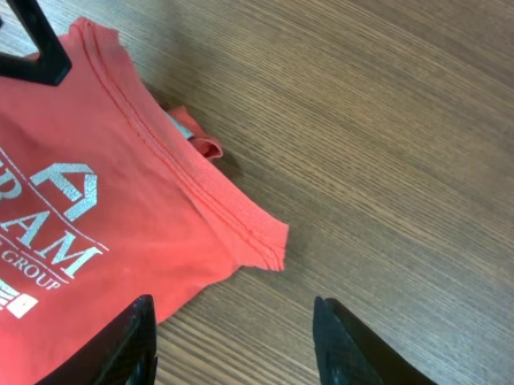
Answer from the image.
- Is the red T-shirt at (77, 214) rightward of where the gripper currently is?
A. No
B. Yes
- A
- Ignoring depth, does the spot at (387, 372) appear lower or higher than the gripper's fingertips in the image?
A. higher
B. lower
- B
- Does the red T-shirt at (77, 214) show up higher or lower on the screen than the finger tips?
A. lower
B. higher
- B
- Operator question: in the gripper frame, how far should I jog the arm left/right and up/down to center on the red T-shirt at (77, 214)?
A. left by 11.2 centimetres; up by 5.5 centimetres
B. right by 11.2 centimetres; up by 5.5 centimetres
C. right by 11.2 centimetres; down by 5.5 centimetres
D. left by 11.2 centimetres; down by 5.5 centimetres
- D
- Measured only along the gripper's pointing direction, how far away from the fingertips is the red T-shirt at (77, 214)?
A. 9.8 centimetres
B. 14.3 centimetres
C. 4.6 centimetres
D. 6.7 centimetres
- B
